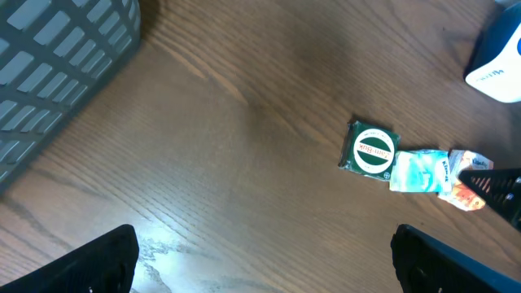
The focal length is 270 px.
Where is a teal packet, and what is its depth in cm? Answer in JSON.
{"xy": [420, 173], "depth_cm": 33.2}
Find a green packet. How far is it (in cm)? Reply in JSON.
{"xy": [369, 146], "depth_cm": 33.1}
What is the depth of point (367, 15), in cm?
37.7
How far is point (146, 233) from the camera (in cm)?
31.0
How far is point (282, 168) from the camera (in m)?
0.34
